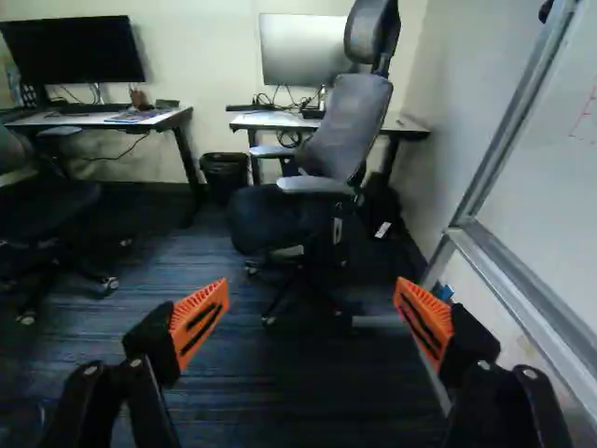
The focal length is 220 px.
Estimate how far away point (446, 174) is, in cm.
123.8
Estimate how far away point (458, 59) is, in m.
1.142
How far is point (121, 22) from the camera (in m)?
1.261
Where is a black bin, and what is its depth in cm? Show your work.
Location: (225, 168)
Edge pixels: (223, 152), (223, 204)
Span in pixels = 204 - 152 = 52 px
Physical span: about 43.1 cm
Distance = focal length * physical span / span in pixels = 220 * 43.1 / 52 = 182.3 cm
